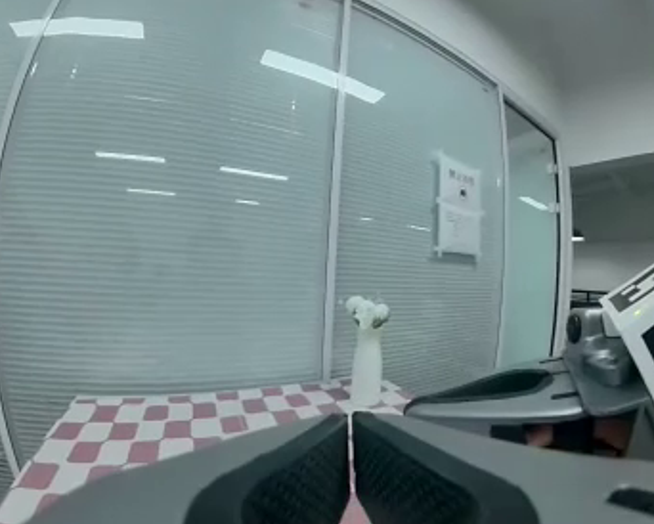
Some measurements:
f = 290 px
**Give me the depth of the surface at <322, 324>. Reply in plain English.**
In this image, the depth of the surface at <322, 324> is roughly 99.0 cm.

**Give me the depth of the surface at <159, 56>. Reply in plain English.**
In this image, the depth of the surface at <159, 56> is roughly 74.8 cm.

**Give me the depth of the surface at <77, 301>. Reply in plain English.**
In this image, the depth of the surface at <77, 301> is roughly 67.3 cm.

